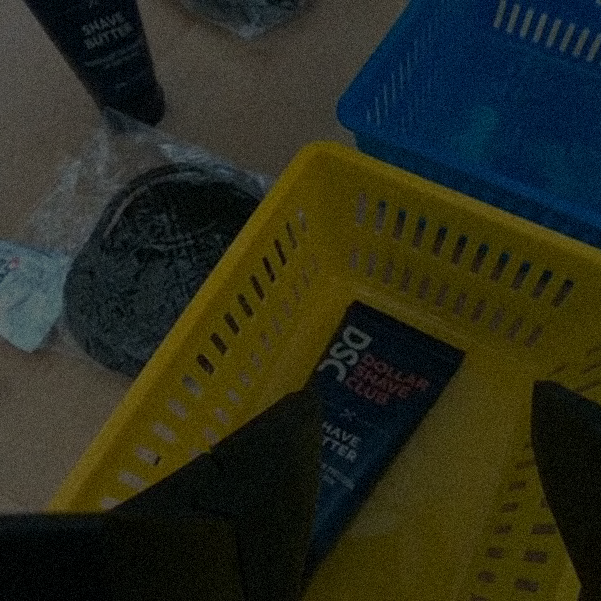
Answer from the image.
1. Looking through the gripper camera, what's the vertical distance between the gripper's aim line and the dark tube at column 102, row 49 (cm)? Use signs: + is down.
-7.8
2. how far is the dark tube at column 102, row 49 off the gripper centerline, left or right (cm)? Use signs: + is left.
11.5
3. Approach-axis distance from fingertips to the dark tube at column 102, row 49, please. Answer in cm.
13.1
